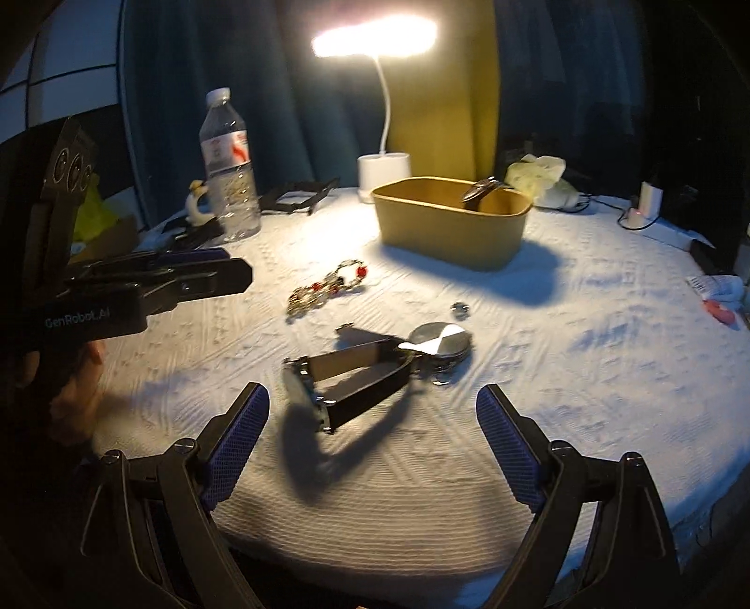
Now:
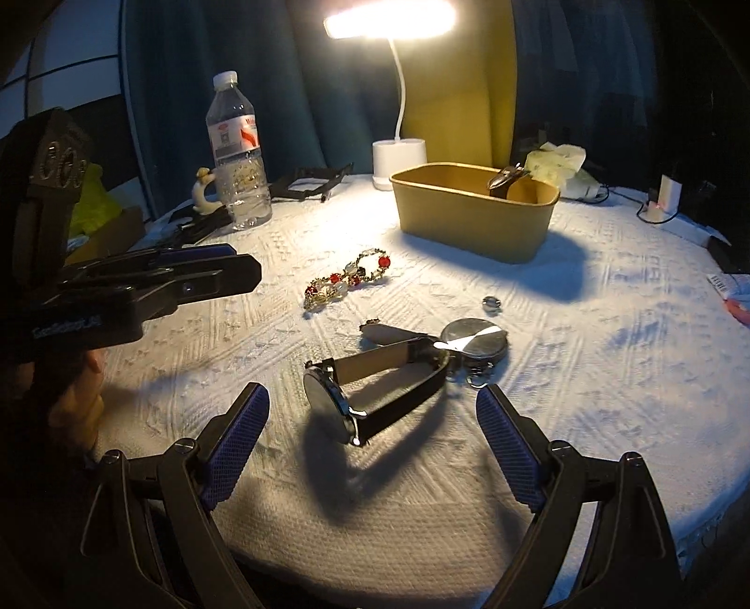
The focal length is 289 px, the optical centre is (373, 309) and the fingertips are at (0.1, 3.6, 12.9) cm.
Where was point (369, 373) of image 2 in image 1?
[342, 370]
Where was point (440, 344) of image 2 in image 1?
[406, 344]
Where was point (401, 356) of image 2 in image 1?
[371, 355]
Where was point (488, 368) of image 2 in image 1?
[450, 367]
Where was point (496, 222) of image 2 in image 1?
[467, 233]
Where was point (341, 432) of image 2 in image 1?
[314, 421]
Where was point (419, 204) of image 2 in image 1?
[397, 217]
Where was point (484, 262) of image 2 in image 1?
[457, 270]
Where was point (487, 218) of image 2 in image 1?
[460, 229]
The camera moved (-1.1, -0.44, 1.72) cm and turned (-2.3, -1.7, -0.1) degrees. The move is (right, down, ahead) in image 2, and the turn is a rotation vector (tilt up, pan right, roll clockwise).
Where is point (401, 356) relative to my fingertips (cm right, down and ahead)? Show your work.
Match in image 1: (371, 355)
Lens distortion: small
Corrected for the turn = (371, 355) rotated by (2.3, 1.7, 0.1) degrees = (379, 343)
Parallax in x = 379 − 401 = -22 px
Pixels from centre = 379 − 373 = 6 px
Depth = (focal length × move right − pixels from centre × move ahead) ÷ parallax = (289 × (-1.1) − 6 × 1.72) ÷ (-22) = (-317.9 − 10.32) ÷ (-22) = -328.22 ÷ (-22) = 14.9 cm
Right of the camera = (x − centre x) × depth ÷ focal length = (401 − 373) × 14.9 ÷ 289 = 1.4 cm
Down from the camera = (y − centre y) × depth ÷ focal length = (356 − 309) × 14.9 ÷ 289 = 2.4 cm
From the fingertips = (right, down, depth) − fingertips = (1.4, 2.4, 14.9) − (0.1, 3.6, 12.9) = (1.3, -1.2, 2.0) cm
Would closing now pinch that exact spot? no
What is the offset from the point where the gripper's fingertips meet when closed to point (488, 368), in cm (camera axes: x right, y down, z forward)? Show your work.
Match in image 1: (450, 367)
Lens distortion: too large to triangulate
Depth by eye ≈ 14.1 cm
Right of the camera ≈ 6.0 cm
Down from the camera ≈ 3.1 cm
From the fingertips = (right, down, depth) − fingertips = (6.0, 3.1, 14.1) − (0.1, 3.6, 12.9) = (5.9, -0.5, 1.2) cm
Would closing now pinch that exact spot? no
